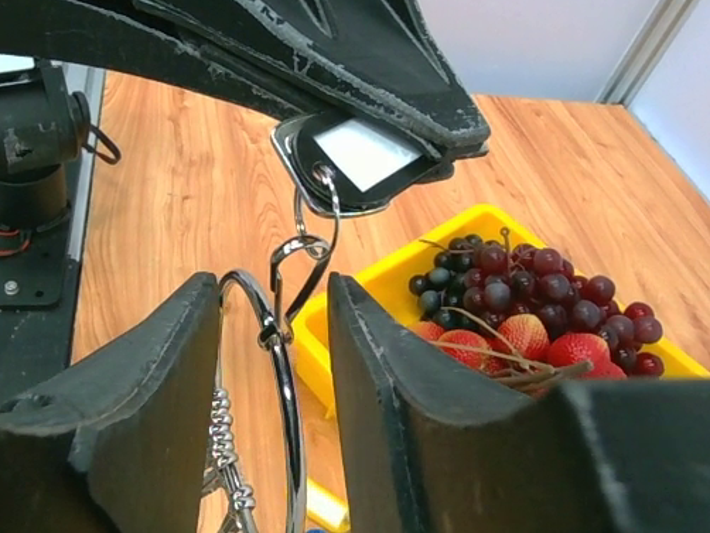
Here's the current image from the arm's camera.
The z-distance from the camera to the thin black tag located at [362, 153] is 5 inches.
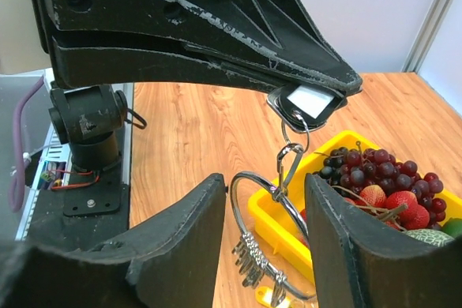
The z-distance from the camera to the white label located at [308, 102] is 6 inches.
